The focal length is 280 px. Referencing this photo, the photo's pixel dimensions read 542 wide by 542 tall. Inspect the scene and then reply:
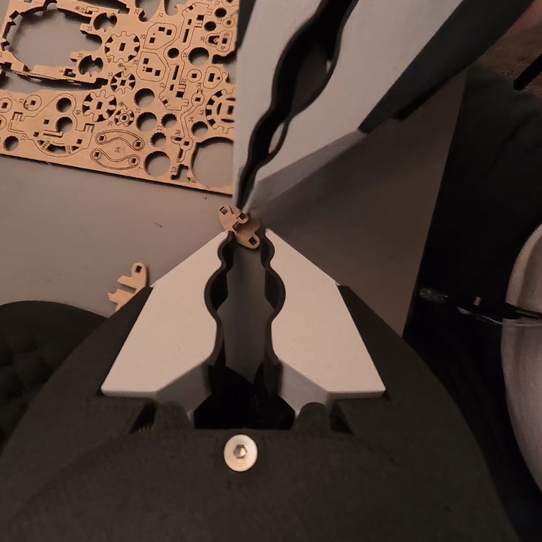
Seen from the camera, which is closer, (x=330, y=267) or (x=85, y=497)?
(x=85, y=497)

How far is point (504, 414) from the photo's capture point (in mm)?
264

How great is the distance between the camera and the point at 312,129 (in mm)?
105

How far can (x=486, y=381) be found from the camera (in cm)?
27.4

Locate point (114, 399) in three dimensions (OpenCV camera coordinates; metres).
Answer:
(-0.036, 0.029, 0.062)

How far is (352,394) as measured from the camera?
0.219 ft

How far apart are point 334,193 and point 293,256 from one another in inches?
2.61

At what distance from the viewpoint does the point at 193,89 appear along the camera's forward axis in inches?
6.35

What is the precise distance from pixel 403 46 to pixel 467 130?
262mm

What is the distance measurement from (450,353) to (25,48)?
420mm

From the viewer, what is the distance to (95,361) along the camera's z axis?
0.069 meters

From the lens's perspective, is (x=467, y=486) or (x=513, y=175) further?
(x=513, y=175)

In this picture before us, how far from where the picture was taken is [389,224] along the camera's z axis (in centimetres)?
15.8

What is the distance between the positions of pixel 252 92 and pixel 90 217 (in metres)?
0.117

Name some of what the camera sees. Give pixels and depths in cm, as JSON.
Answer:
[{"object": "grey table", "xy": [42, 231], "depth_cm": 15.4}]

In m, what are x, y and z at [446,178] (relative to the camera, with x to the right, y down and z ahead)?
(0.172, -0.094, 0.290)

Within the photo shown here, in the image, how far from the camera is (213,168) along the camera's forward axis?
16.0 centimetres

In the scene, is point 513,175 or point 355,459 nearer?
point 355,459
